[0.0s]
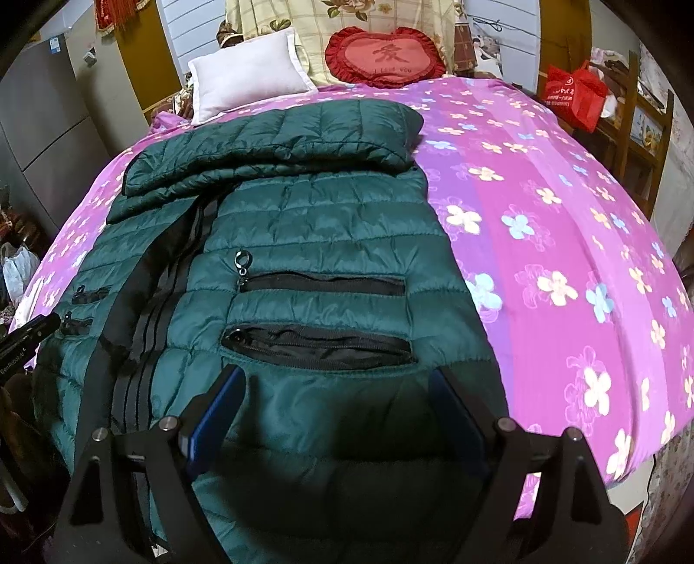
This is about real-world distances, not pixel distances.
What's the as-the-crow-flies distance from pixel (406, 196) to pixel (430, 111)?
39.8 cm
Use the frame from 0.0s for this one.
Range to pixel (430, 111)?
43.1 cm
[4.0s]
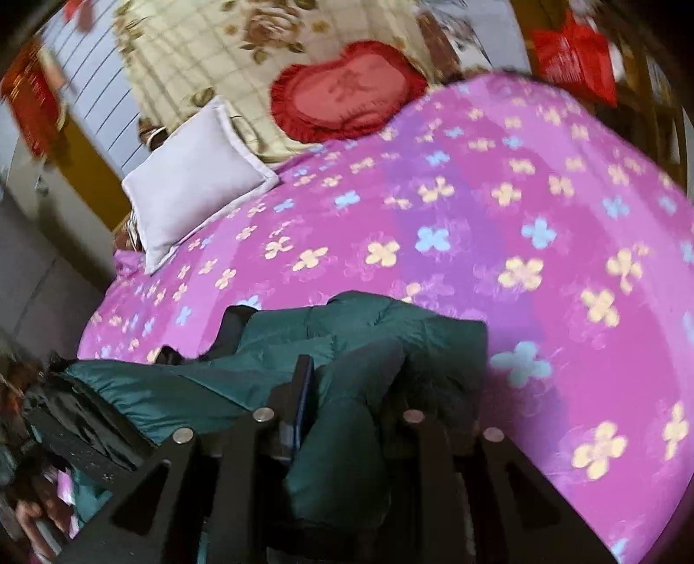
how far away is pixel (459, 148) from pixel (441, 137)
6.6 cm
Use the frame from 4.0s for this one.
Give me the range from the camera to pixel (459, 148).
33.3 cm
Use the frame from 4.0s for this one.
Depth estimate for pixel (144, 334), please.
40.7 cm
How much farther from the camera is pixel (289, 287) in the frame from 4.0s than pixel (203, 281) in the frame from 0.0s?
11.3 cm
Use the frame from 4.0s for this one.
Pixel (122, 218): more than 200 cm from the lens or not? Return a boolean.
false
